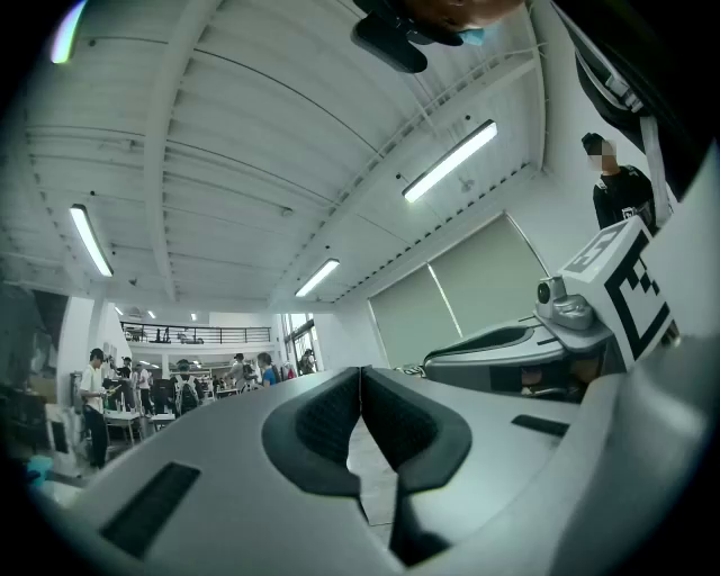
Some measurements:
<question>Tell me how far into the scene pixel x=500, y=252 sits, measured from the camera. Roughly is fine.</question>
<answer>2.86 metres</answer>
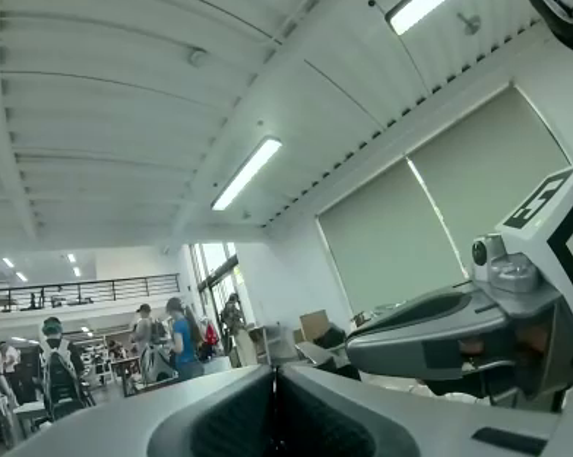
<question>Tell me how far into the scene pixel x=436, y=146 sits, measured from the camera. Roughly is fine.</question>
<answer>3.02 metres</answer>
